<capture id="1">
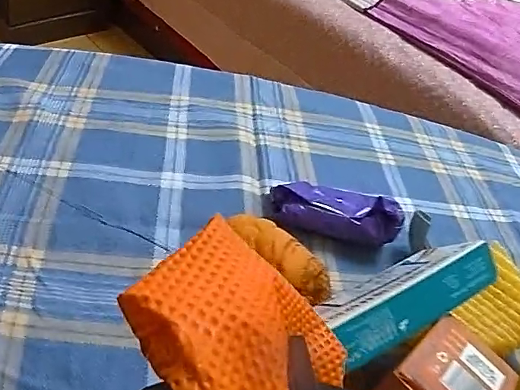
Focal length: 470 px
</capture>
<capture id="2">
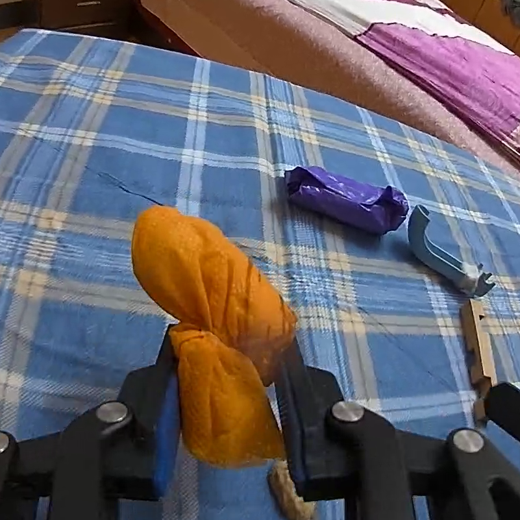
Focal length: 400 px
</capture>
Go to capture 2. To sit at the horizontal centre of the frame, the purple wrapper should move left.
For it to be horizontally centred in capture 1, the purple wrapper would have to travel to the left.
